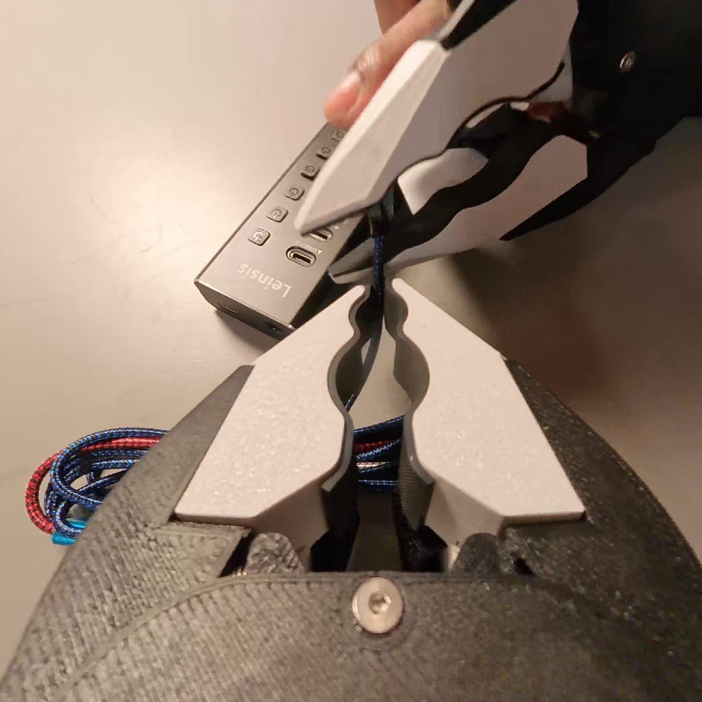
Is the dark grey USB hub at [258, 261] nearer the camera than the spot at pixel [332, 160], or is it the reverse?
the spot at pixel [332, 160]

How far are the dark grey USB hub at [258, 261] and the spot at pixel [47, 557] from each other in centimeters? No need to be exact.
roughly 13 cm

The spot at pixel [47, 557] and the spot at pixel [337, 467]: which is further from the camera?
the spot at pixel [47, 557]

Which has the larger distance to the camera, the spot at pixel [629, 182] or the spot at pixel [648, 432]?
the spot at pixel [629, 182]

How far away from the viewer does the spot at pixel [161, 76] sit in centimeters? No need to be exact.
roughly 25 cm

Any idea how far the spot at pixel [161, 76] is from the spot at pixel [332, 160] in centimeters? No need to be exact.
roughly 19 cm

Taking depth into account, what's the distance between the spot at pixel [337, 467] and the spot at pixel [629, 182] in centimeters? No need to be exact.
roughly 24 cm

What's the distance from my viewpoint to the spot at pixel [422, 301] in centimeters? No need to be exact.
roughly 12 cm

